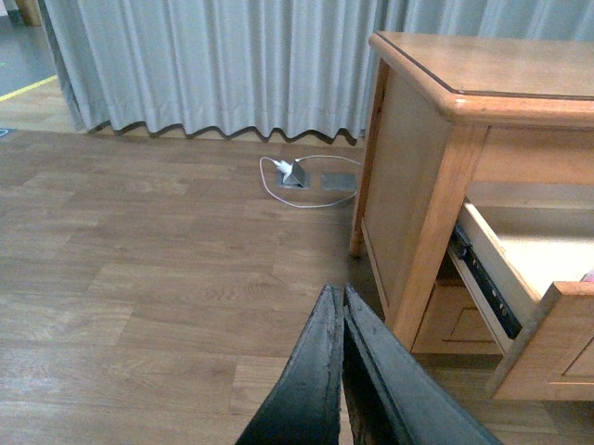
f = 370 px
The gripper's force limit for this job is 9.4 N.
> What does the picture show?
A room with a wood-look floor, a pale curtain at the back, a cable on the floor and a brown wooden desk with its drawer open on the right.
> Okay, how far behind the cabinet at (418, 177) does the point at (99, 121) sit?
about 1028 mm
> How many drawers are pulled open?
One drawer is pulled open.
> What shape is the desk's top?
It looks rectangular with a rounded corner.
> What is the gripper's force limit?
The force limit is 9.4 N.
